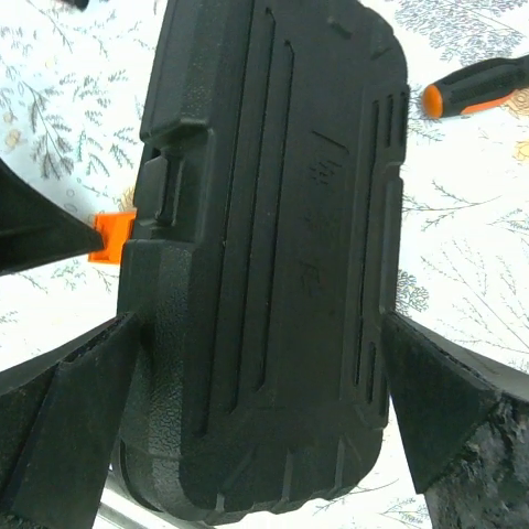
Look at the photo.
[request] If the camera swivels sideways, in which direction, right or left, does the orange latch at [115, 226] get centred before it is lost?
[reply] left
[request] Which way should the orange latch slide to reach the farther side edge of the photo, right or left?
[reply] right
